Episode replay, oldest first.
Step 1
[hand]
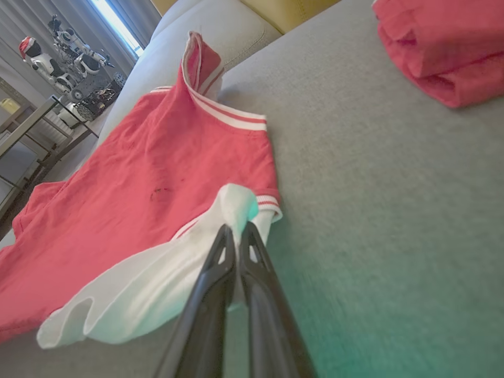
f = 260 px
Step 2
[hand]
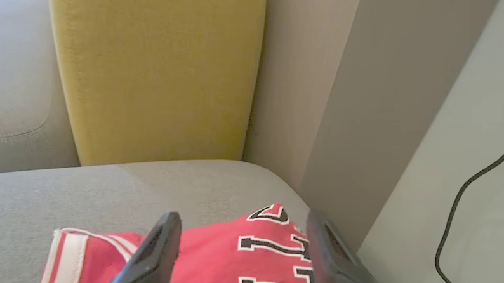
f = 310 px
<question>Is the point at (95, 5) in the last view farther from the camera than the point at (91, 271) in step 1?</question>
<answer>Yes.</answer>
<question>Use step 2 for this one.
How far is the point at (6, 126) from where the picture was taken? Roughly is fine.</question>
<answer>About 50 centimeters.</answer>
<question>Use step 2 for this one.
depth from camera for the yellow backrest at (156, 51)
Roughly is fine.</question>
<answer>About 46 centimeters.</answer>
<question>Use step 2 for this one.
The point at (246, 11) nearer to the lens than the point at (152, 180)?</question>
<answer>No.</answer>
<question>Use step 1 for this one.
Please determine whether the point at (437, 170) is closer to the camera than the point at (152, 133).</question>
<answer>Yes.</answer>
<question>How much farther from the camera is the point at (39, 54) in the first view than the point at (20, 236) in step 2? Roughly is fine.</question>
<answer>273 centimeters.</answer>
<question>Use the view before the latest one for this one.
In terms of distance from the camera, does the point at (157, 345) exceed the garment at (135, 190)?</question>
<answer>No.</answer>
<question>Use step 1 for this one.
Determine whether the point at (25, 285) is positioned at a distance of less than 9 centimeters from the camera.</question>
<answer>No.</answer>
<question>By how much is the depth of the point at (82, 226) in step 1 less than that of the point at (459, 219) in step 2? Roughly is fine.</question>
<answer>29 centimeters.</answer>
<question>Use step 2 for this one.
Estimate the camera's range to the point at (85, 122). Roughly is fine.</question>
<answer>About 49 centimeters.</answer>
